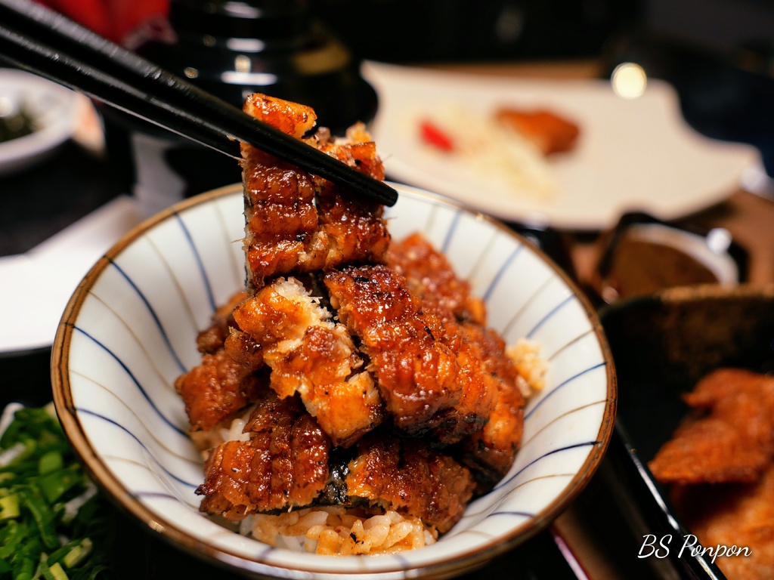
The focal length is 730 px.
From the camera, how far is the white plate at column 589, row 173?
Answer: ~39 centimeters
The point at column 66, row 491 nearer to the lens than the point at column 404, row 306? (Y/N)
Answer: N
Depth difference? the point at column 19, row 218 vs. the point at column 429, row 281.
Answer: ~7 centimeters
